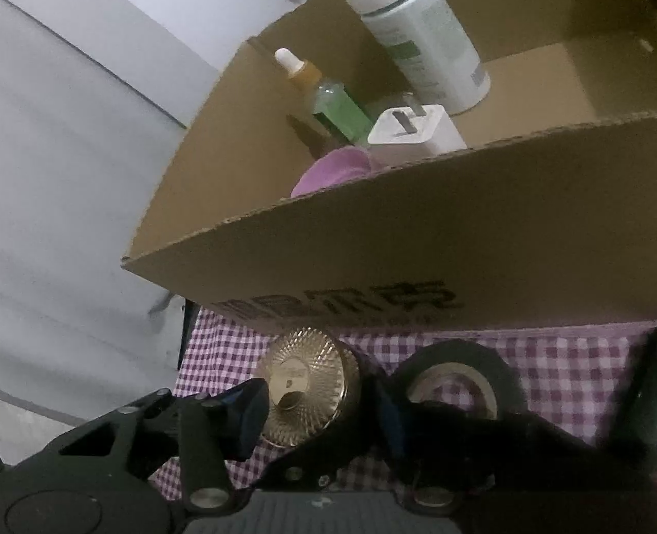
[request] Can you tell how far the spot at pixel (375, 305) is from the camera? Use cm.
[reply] 15.2 centimetres
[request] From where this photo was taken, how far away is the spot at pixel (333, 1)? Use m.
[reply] 0.221 metres
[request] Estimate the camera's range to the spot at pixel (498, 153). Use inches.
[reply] 2.5 inches
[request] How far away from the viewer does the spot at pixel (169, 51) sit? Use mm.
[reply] 816 millimetres
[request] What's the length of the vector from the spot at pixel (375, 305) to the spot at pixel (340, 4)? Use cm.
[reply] 21.2 centimetres
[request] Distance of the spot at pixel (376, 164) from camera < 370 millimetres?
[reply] yes
